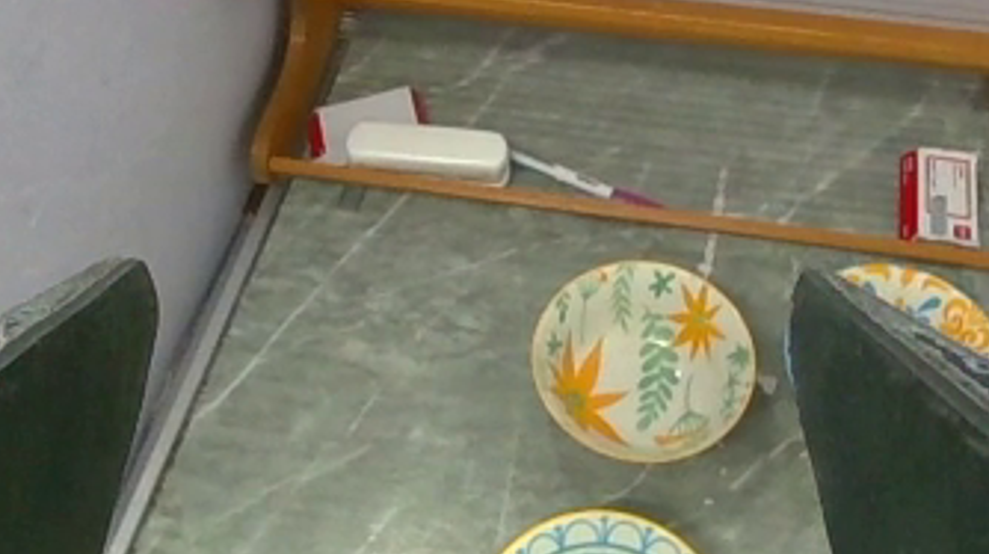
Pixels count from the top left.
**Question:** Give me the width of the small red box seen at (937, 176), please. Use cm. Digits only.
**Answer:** 4.5

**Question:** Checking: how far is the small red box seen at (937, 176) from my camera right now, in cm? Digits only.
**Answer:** 72.8

